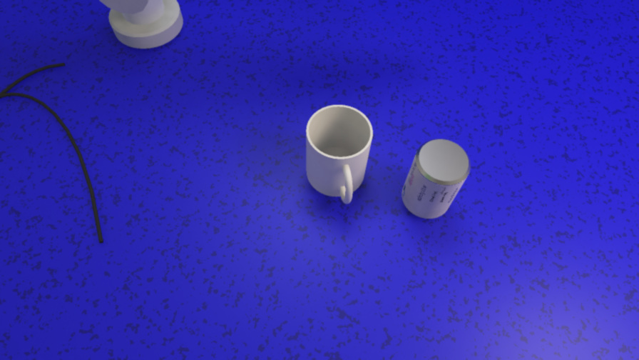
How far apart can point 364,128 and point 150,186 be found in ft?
1.113

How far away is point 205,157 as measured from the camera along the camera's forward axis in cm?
72.9

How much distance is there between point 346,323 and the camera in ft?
1.981

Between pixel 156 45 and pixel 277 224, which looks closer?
pixel 277 224

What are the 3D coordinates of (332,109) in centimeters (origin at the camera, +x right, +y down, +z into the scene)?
(1.9, -10.1, 65.5)

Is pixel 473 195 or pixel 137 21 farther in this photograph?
pixel 137 21

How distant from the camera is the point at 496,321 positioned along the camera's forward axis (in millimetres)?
610

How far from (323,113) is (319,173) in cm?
8.6

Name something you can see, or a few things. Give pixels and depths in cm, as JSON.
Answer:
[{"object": "mug", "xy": [338, 141], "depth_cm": 72.4}, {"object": "can", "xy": [435, 178], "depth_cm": 59.1}]

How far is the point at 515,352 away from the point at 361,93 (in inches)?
18.43

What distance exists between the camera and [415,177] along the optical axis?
619mm

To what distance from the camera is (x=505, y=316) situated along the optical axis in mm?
613

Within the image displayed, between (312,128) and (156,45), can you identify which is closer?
(312,128)

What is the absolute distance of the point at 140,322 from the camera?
1.964ft

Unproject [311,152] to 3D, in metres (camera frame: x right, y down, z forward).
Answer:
(-0.011, -0.038, 0.631)

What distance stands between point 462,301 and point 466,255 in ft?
0.223

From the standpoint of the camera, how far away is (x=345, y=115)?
66.6 cm

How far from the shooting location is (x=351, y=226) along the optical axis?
0.675 metres
